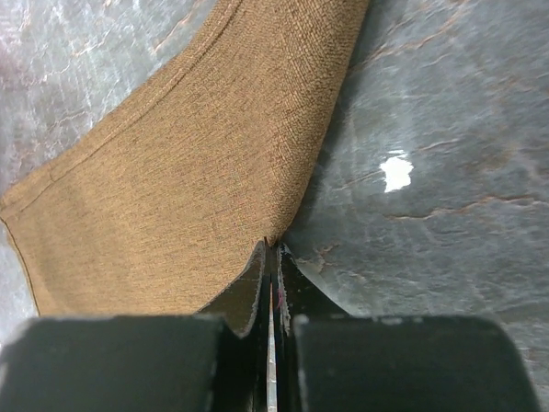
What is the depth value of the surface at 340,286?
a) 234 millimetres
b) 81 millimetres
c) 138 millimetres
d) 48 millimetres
c) 138 millimetres
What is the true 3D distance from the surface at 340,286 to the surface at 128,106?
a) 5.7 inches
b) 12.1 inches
a) 5.7 inches
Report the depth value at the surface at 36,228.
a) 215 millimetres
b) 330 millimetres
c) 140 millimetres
b) 330 millimetres
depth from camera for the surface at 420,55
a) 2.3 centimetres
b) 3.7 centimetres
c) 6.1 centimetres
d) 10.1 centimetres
d) 10.1 centimetres
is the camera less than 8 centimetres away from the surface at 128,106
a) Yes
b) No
b) No
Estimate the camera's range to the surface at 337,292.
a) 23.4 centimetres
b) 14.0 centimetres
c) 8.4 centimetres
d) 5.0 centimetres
b) 14.0 centimetres
